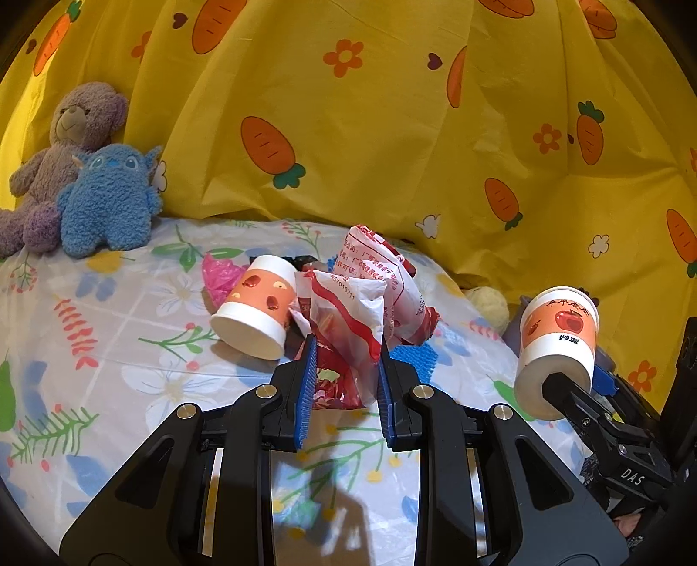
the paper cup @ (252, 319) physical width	55 mm
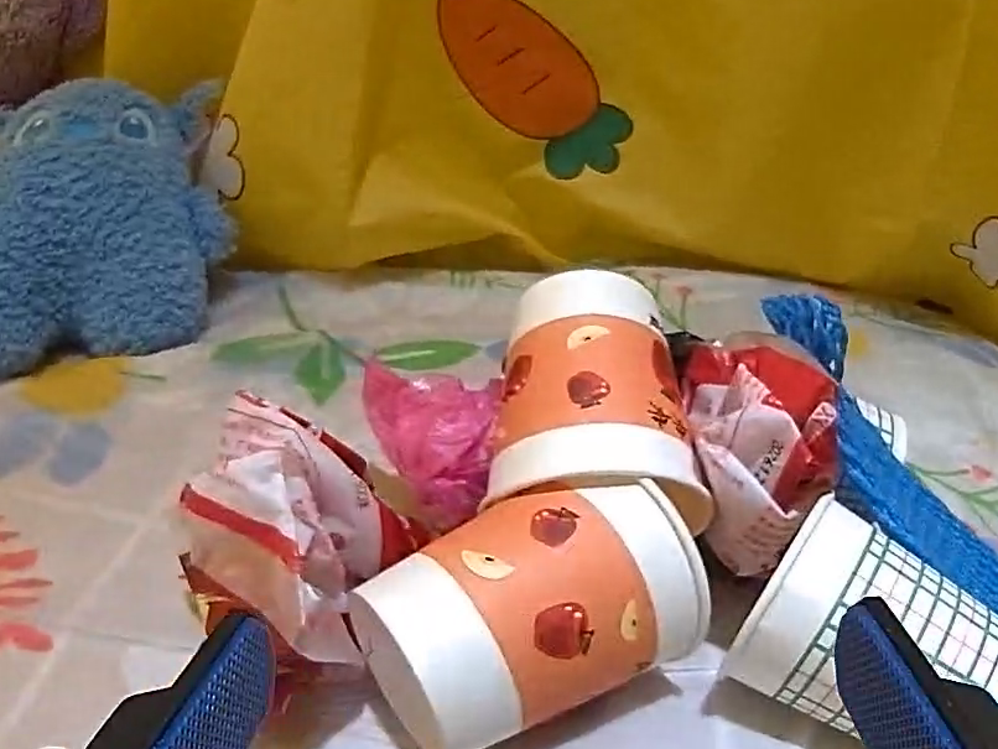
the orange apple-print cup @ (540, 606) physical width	57 mm
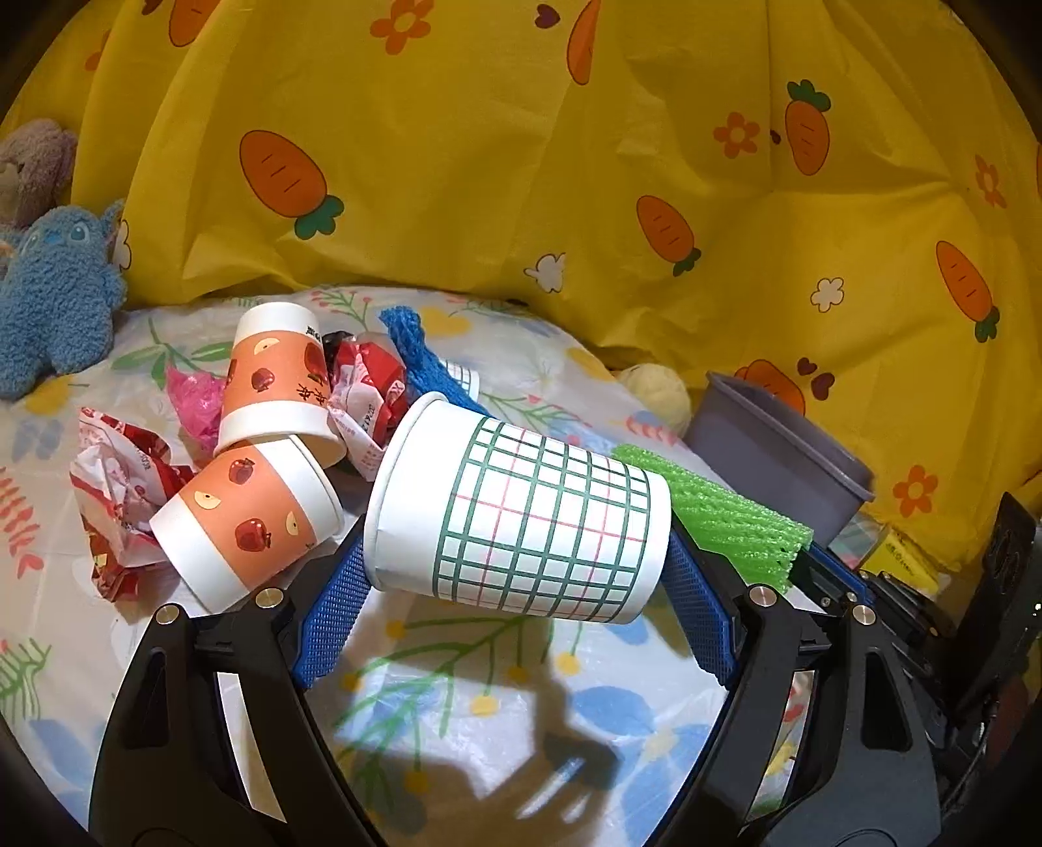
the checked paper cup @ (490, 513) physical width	49 mm
